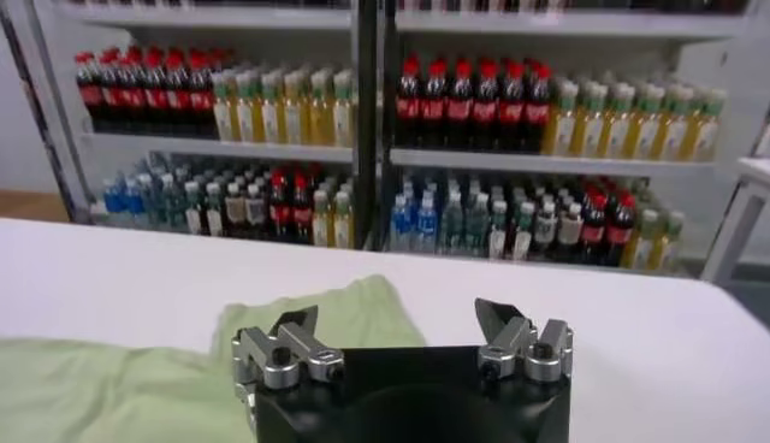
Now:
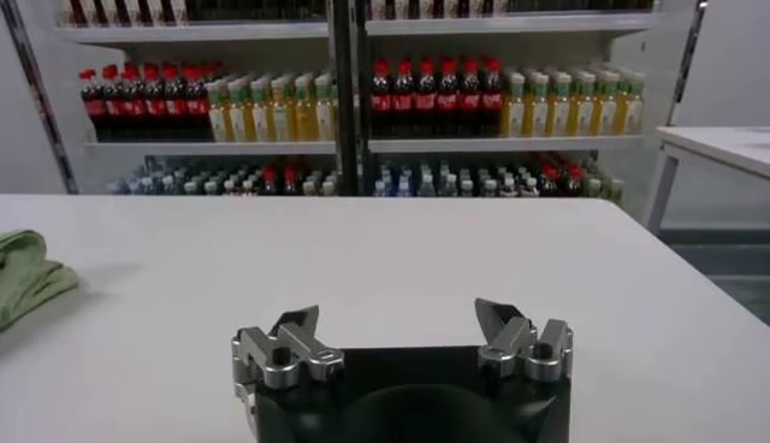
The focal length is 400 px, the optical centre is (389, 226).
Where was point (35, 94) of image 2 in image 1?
[23, 76]
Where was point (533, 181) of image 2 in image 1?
[577, 207]
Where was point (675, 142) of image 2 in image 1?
[761, 179]
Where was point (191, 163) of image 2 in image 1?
[196, 159]
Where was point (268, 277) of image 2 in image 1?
[223, 404]
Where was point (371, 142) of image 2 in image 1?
[393, 152]
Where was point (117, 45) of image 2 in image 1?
[120, 25]
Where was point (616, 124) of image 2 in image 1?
[684, 149]
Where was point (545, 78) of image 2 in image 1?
[603, 90]
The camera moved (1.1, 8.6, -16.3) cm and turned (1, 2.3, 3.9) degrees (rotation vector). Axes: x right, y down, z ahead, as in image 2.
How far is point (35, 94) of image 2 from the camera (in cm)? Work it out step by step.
Match in image 1: (23, 76)
Lens distortion: small
Without the rotation = (23, 76) rotated by (-1, -2.3, -3.9) degrees = (-15, 105)
Disparity in x = -15 - 35 = -50 px
Pixels from centre = -15 - 389 = -404 px
Depth = (focal length * move right - pixels from centre * move ahead) / disparity = (400 * 1.1 - (-404) * (-16.3)) / (-50) = (440 - 6585.2) / (-50) = -6145.2 / (-50) = 122.9 cm
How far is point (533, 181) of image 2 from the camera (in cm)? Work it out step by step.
Match in image 1: (577, 207)
Lens distortion: small
Without the rotation = (577, 207) rotated by (-1, -2.3, -3.9) degrees = (556, 202)
Disparity in x = 556 - 533 = 23 px
Pixels from centre = 556 - 389 = 167 px
Depth = (focal length * move right - pixels from centre * move ahead) / disparity = (400 * 1.1 - 167 * (-16.3)) / 23 = (440 - (-2722.1)) / 23 = 3162.1 / 23 = 137.5 cm
